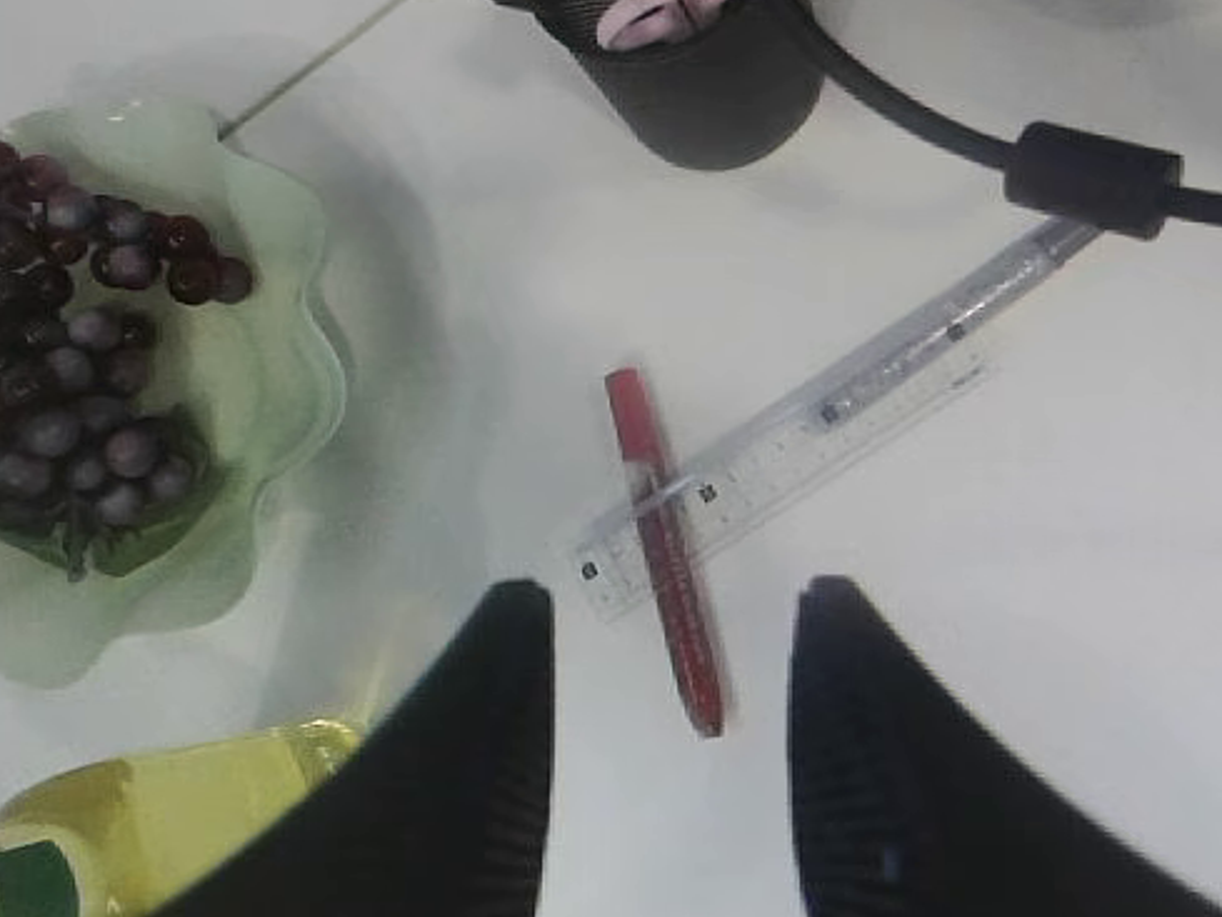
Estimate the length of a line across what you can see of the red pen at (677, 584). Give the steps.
Real size ≈ 13.0 cm
Endpoints: (621, 367), (716, 735)
Apparent size = √((716 - 621)² + (735 - 367)²) = 380 px
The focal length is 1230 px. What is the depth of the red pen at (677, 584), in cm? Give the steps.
Depth = focal length · real size / apparent size = 1230 · 13.0 / 380 = 42.1 cm
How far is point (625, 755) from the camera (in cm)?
42.5
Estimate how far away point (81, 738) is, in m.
0.49
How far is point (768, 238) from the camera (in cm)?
44.9
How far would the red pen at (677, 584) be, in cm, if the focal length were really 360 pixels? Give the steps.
Depth = focal length · real size / apparent size = 360 · 13.0 / 380 = 12.3 cm
